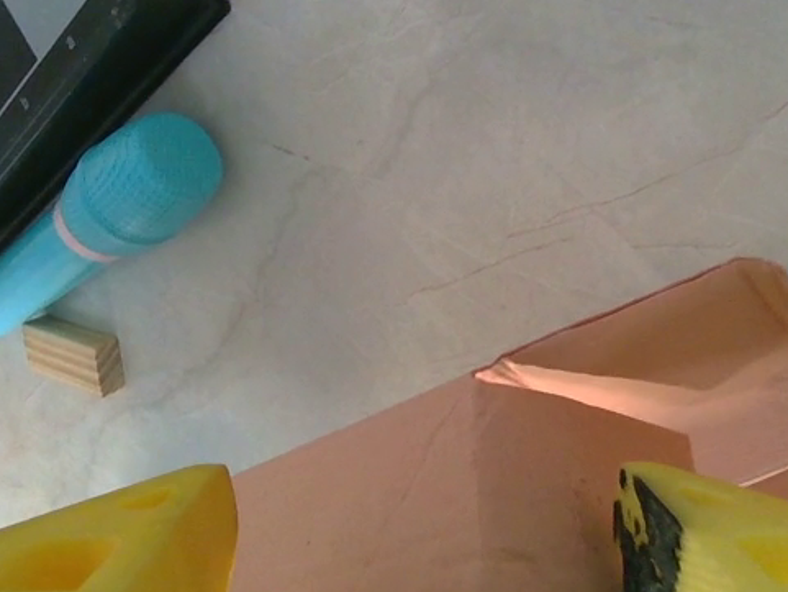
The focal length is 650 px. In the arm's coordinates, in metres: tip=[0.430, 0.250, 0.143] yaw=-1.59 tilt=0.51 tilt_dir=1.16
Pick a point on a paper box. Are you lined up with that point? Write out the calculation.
Paper box: pixel (446, 522)
Going straight down, the gripper lands at: (437, 478)
Offset right in the picture ≈ 0.003 m
Offset up in the picture ≈ -0.004 m
Picture right, in the arm's axes = (cos(yaw), sin(yaw)) = (cos(-1.59), sin(-1.59)) = (-0.019, -1.000)
Picture up, in the arm's axes = (-sin(yaw), cos(yaw)) = (1.000, -0.019)
Move = offset right · picture right + offset up · picture up = 0.003 · (-0.019, -1.000) + (-0.004) · (1.000, -0.019) = (-0.004, -0.003) m
Goal = tip + move = (0.430, 0.250) + (-0.004, -0.003) = (0.426, 0.247) m
Distance to move = √((-0.004)² + (-0.003)²) = 0.005 m
Lined up (within 0.02 m)? 0.005 < 0.02, so yes
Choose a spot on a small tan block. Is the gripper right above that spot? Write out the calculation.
Small tan block: pixel (76, 355)
Going straight down, the gripper lands at: (437, 478)
Offset right in the picture ≈ -0.260 m
Offset up in the picture ≈ -0.076 m (as if seen from straight overhead; perspective puts the point's pixel above the landing spot)
Picture right, in the arm's axes = (cos(yaw), sin(yaw)) = (cos(-1.59), sin(-1.59)) = (-0.019, -1.000)
Picture up, in the arm's axes = (-sin(yaw), cos(yaw)) = (1.000, -0.019)
Move = offset right · picture right + offset up · picture up = -0.260 · (-0.019, -1.000) + (-0.076) · (1.000, -0.019) = (-0.071, 0.261) m
Goal = tip + move = (0.430, 0.250) + (-0.071, 0.261) = (0.359, 0.511) m
Distance to move = √((-0.071)² + 0.261²) = 0.270 m
Lined up (within 0.02 m)? 0.270 ≥ 0.02, so no
